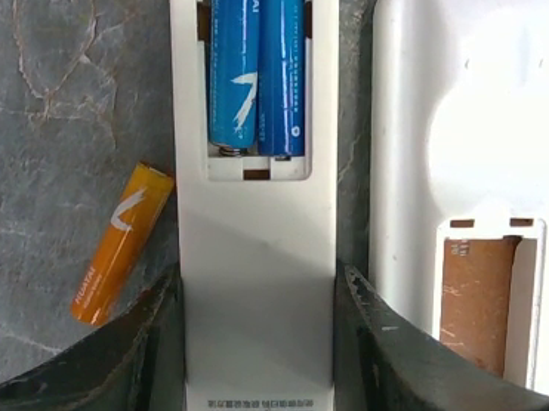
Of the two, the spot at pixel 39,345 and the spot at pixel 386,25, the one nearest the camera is the spot at pixel 386,25.
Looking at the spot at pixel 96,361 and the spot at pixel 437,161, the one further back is the spot at pixel 437,161.
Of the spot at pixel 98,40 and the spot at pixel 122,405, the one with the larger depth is the spot at pixel 98,40.
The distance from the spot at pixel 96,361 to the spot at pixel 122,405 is 1.7cm.
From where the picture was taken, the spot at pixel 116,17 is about 13.9cm away.
